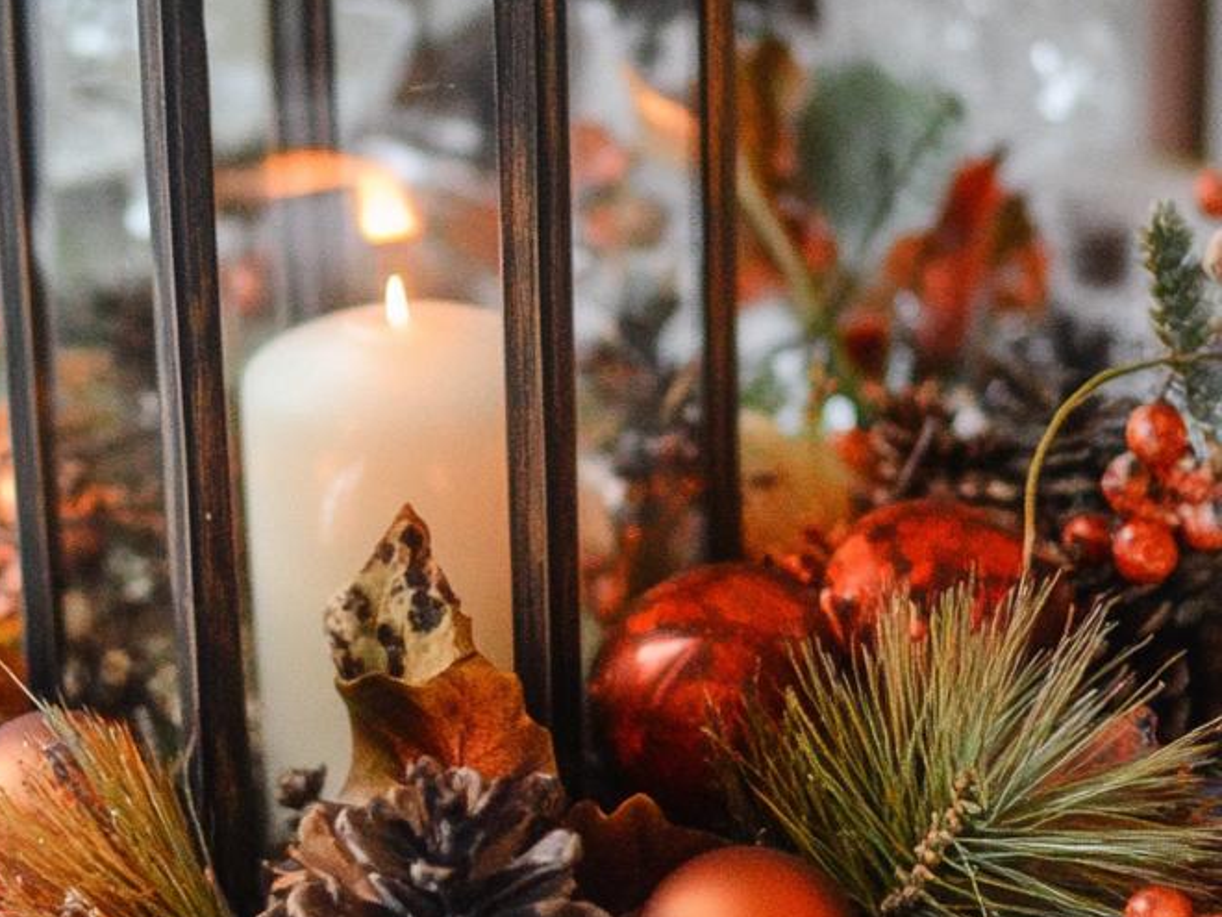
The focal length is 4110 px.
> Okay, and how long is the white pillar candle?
~10.7 cm
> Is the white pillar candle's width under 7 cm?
Yes
